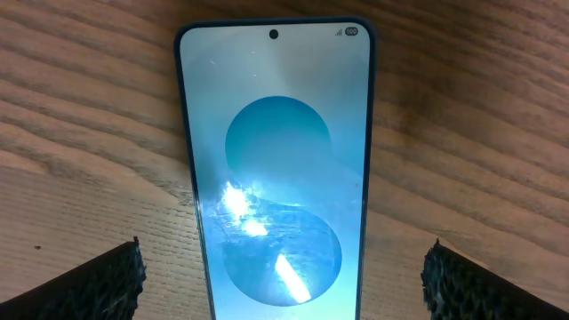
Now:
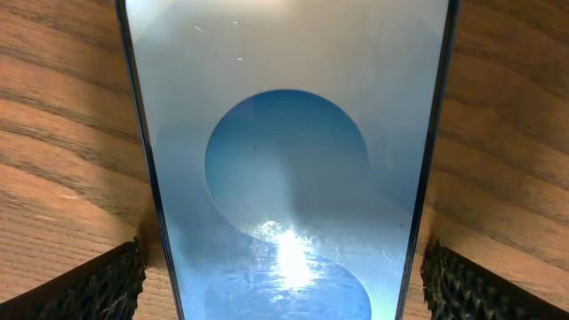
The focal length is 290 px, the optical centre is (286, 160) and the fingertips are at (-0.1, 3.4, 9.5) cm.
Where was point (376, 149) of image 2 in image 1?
[335, 134]
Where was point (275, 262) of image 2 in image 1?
[272, 215]
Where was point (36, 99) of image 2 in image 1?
[114, 107]
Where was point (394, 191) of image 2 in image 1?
[348, 161]
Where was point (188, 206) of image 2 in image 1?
[213, 177]
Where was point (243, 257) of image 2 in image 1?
[250, 212]
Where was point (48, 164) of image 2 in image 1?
[116, 151]
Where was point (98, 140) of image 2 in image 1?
[152, 133]
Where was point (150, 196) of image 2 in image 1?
[187, 172]
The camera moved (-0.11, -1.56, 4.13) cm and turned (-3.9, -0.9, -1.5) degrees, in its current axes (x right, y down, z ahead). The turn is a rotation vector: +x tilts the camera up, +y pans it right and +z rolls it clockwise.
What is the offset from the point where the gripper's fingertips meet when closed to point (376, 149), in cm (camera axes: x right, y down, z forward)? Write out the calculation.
In image 1: (335, 134)
Lens distortion: small
Without the rotation = (335, 134) rotated by (3.9, 0.9, 1.5) degrees = (341, 115)
Disparity in x = 341 - 376 = -35 px
Pixels from centre = 341 - 286 = 55 px
Depth = (focal length · move right - pixels from centre · move ahead) / disparity = (290 · (-0.11) - 55 · 4.13) / (-35) = (-31.9 - 227.15) / (-35) = -259.05 / (-35) = 7.4 cm
Right of the camera = (x - centre x) · depth / focal length = (376 - 286) · 7.4 / 290 = 2.3 cm
Down from the camera = (y - centre y) · depth / focal length = (149 - 160) · 7.4 / 290 = -0.3 cm
Offset = (right, down, depth) - fingertips = (2.3, -0.3, 7.4) - (-0.1, 3.4, 9.5) = (2.4, -3.7, -2.1) cm
Would the fingertips close on that exact spot? no
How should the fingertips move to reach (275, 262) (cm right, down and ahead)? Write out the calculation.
In image 1: (272, 215)
Lens distortion: small
Without the rotation = (272, 215) rotated by (3.9, 0.9, 1.5) degrees = (276, 194)
Disparity in y = 194 - 262 = -68 px
Pixels from centre = 194 - 160 = 34 px
Depth = (focal length · move down - pixels from centre · move ahead) / disparity = (290 · (-1.56) - 34 · 4.13) / (-68) = (-452.4 - 140.42) / (-68) = -592.82 / (-68) = 8.7 cm
Right of the camera = (x - centre x) · depth / focal length = (275 - 286) · 8.7 / 290 = -0.3 cm
Down from the camera = (y - centre y) · depth / focal length = (262 - 160) · 8.7 / 290 = 3.1 cm
Offset = (right, down, depth) - fingertips = (-0.3, 3.1, 8.7) - (-0.1, 3.4, 9.5) = (-0.2, -0.3, -0.8) cm
Would the fingertips close on that exact spot? yes
